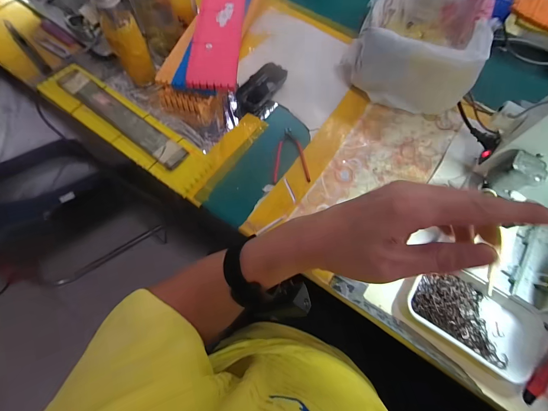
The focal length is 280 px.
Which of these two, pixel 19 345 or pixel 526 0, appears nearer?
pixel 526 0

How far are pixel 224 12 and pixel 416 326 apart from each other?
0.64 m

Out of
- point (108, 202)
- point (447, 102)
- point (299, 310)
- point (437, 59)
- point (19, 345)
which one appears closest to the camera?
point (299, 310)

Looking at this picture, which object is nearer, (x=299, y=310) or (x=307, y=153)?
(x=299, y=310)

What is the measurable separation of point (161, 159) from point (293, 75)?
32.1 centimetres

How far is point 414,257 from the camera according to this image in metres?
0.20

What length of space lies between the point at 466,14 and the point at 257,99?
0.48 meters

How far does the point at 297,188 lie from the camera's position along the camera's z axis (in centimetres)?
47.6

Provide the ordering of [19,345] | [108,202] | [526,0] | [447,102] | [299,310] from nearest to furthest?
[299,310] → [447,102] → [526,0] → [108,202] → [19,345]

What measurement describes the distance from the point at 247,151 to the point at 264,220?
0.14 m

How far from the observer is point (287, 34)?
2.044 feet

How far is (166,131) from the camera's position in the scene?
1.645 ft

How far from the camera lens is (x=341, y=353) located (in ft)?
1.66

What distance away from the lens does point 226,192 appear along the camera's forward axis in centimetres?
47.1

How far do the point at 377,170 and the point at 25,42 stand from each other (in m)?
0.76

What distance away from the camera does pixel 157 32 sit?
0.56m

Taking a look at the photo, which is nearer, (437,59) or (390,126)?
(437,59)

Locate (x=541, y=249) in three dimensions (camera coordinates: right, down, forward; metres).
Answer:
(0.403, 0.066, 0.405)

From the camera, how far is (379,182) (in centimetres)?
49.3

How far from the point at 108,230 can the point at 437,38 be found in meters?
1.32

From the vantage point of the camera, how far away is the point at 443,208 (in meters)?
0.20

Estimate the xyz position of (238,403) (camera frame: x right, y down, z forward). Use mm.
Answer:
(-28, 159, 227)

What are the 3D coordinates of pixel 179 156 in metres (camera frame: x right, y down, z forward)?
(-0.158, -0.084, 0.478)
